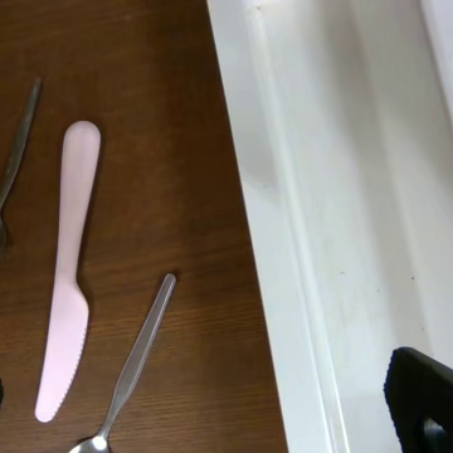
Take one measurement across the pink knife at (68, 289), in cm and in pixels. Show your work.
Actual size ≈ 17.0 cm
Edge pixels: (56, 410), (86, 123)
Apparent size = √((86 − 56)² + (410 − 123)²) = 289 px
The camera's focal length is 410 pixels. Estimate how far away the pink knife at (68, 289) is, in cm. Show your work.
Distance = focal length × actual size / apparent size = 410 × 17.0 / 289 = 24.1 cm
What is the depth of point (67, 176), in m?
0.247
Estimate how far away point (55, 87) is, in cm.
25.7
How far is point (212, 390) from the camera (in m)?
0.221
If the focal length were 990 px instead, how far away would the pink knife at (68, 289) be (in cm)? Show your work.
Distance = focal length × actual size / apparent size = 990 × 17.0 / 289 = 58.2 cm
